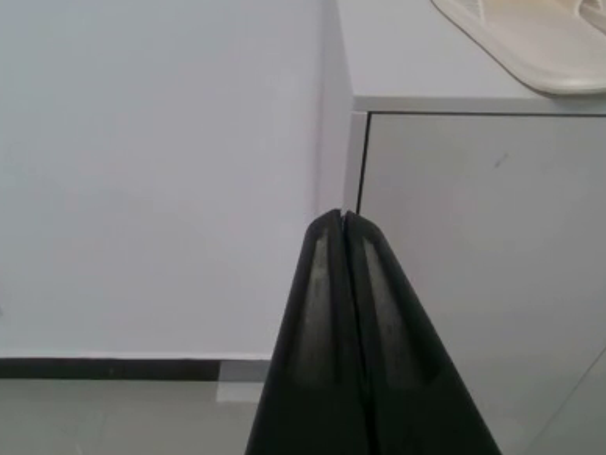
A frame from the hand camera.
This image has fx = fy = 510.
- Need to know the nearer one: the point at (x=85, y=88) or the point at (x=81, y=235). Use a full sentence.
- Between the point at (x=85, y=88) and the point at (x=81, y=235), the one more in the foreground is the point at (x=85, y=88).
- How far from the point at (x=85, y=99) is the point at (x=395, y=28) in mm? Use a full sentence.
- The actual distance between the point at (x=395, y=28) and the point at (x=85, y=99) is close to 354 millimetres.
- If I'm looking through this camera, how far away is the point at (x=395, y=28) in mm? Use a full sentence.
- Judging by eye, the point at (x=395, y=28) is 297 millimetres from the camera.
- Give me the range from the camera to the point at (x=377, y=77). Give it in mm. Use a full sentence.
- The camera is separated from the point at (x=377, y=77) by 251 millimetres.
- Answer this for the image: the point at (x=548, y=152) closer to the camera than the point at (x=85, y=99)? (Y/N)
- Y
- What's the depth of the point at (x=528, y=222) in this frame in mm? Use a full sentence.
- Looking through the camera, the point at (x=528, y=222) is about 304 millimetres away.
